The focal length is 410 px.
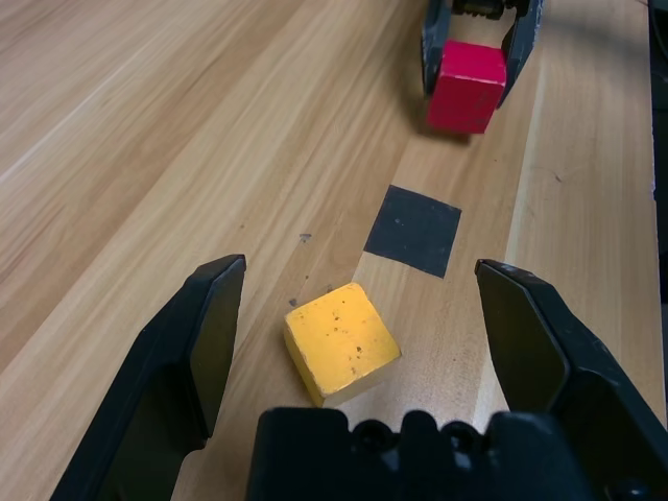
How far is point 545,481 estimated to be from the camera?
5.3 centimetres

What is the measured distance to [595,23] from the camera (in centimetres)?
39.6

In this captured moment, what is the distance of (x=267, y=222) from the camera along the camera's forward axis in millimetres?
254

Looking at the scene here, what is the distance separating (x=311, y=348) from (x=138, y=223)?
143mm

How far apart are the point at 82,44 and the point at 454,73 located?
0.983 ft

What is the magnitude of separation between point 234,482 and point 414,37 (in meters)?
0.368

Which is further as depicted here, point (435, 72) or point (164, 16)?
point (164, 16)

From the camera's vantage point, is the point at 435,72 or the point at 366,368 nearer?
the point at 366,368

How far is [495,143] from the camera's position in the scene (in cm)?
30.1

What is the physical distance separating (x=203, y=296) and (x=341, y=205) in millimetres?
180

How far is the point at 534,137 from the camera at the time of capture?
1.004 feet

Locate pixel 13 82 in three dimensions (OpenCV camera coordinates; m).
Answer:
(-0.242, -0.128, 0.307)

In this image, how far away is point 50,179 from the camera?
0.857 ft

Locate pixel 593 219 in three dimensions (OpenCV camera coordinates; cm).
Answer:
(16.8, -2.2, 26.7)

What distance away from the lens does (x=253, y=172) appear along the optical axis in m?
0.274

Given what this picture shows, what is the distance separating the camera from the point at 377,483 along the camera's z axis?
2.11 inches

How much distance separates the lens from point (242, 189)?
26.6 cm

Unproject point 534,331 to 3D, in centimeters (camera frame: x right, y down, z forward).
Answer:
(4.4, 1.7, 9.0)

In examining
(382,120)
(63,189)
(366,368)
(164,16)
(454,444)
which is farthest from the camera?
(164,16)

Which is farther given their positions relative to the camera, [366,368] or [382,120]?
[382,120]

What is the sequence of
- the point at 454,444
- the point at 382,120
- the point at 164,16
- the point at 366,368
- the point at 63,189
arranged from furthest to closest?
the point at 164,16, the point at 382,120, the point at 63,189, the point at 366,368, the point at 454,444

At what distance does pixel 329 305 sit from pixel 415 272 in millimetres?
75

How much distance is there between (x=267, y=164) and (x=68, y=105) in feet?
0.517
